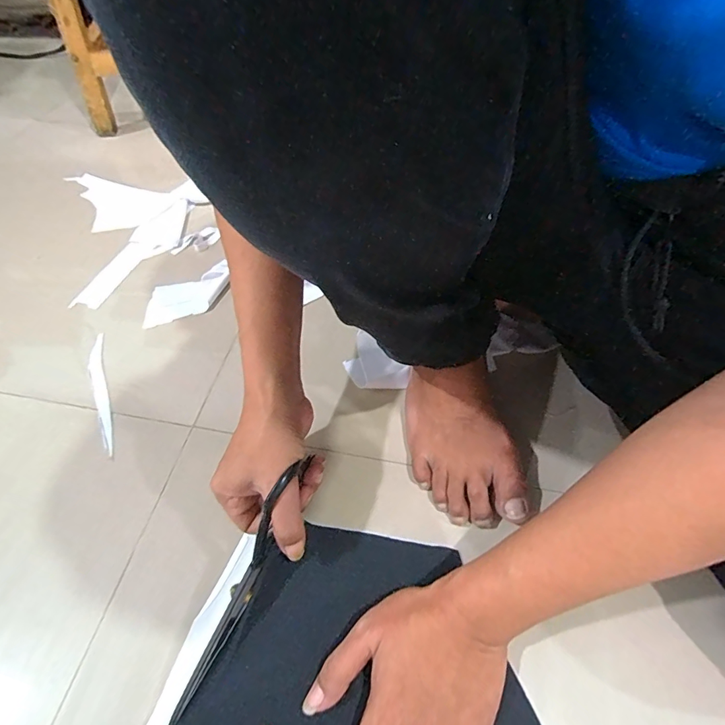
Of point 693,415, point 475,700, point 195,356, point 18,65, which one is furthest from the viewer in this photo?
point 18,65

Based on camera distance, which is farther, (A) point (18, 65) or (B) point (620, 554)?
(A) point (18, 65)

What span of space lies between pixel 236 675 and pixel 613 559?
285 mm

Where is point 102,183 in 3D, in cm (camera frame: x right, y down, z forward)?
(-44.1, -30.3, 73.6)

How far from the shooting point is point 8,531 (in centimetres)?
44.8

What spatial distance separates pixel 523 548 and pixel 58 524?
43.1cm

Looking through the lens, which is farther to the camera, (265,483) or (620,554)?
(265,483)

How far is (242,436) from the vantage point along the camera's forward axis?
0.354 metres

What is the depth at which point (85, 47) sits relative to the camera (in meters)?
0.744

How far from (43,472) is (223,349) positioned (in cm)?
21.9

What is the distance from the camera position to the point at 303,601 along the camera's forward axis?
0.371 metres

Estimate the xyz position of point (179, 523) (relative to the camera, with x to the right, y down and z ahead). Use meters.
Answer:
(-0.171, 0.151, 0.408)

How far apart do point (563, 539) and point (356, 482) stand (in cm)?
20.5

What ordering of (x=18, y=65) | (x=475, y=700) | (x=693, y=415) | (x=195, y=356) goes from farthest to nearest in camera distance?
(x=18, y=65), (x=195, y=356), (x=475, y=700), (x=693, y=415)

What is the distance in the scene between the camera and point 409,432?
0.449 m

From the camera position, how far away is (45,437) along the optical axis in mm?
459

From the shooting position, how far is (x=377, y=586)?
37.9 cm

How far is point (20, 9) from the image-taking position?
3.577 ft

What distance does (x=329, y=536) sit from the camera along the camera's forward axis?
0.400 metres

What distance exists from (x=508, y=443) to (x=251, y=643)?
27.5 centimetres

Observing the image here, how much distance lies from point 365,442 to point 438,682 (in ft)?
0.690

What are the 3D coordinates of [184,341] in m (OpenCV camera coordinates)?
(-0.221, -0.027, 0.539)

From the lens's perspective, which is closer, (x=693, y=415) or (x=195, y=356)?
(x=693, y=415)
